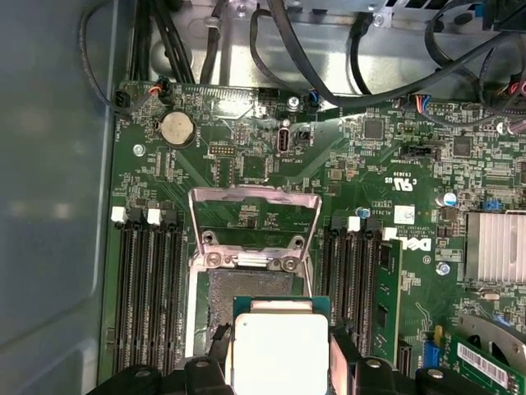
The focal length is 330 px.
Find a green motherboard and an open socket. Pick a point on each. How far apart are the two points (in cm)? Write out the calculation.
Green motherboard: pixel (246, 157), depth ≈ 20.6 cm
Open socket: pixel (246, 289), depth ≈ 19.8 cm
Difference across the image ≈ 8.1 cm
Depth difference = 20.6 - 19.8 = 0.8 cm
Total distance = √(difference across the image² + depth difference²) = √(8.1² + 0.8²) = 8.1 cm
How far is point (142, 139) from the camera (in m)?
0.204
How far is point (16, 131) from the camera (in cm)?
12.5
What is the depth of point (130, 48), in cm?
21.8
